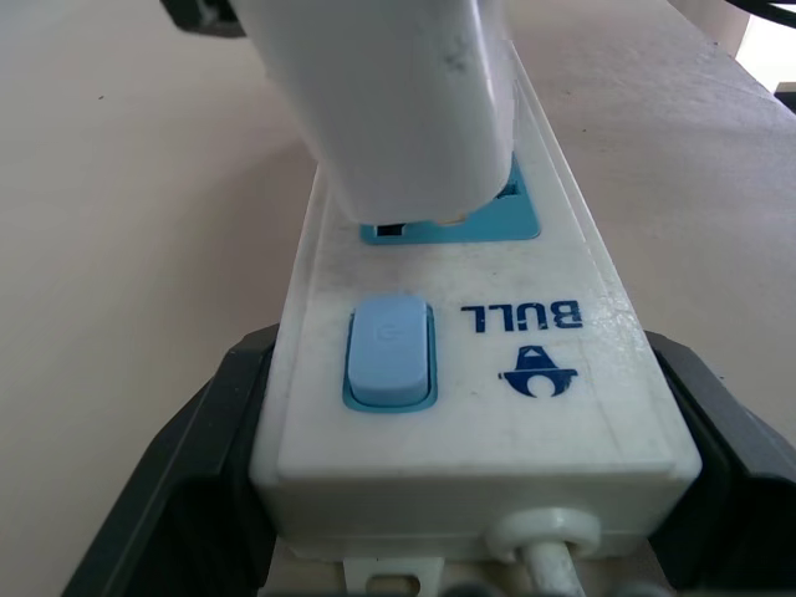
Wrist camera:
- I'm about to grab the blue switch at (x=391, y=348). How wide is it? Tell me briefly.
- Close to 0.5 in.
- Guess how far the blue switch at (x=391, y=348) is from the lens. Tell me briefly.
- Around 2.8 in.
